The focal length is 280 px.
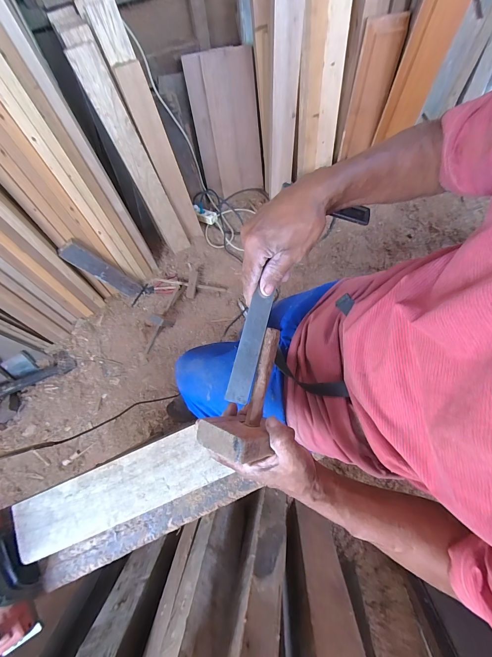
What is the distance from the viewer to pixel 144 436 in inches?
46.34

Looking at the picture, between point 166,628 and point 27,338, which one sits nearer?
point 166,628

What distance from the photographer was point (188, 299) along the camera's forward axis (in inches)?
53.80

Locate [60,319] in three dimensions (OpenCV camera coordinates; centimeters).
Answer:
(-82.3, -3.8, 124.8)

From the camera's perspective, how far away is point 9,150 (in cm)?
82.3

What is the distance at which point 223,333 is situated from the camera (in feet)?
4.344

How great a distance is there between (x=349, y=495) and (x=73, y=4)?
1.431 m

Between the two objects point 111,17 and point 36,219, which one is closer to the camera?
point 111,17

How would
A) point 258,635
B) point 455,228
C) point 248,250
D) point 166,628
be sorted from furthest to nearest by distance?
point 455,228 > point 166,628 > point 258,635 > point 248,250

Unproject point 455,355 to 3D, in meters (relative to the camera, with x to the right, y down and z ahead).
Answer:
(0.191, 0.025, 0.257)

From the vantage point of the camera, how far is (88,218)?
41.65 inches

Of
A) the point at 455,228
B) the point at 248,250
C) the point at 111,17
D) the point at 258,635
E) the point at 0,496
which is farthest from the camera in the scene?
the point at 455,228

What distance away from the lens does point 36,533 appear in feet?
1.792

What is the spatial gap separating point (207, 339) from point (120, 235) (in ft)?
1.876

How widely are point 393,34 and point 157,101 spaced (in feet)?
3.407

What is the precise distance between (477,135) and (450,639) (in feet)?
2.912

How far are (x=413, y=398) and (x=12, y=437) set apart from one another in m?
1.483

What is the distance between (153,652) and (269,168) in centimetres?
172.2

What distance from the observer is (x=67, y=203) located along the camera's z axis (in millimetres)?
994

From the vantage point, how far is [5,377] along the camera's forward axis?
3.841 feet

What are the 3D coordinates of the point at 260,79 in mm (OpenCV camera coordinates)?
(59, -1034, 1169)

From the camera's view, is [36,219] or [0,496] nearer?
[36,219]

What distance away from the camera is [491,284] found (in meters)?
0.208
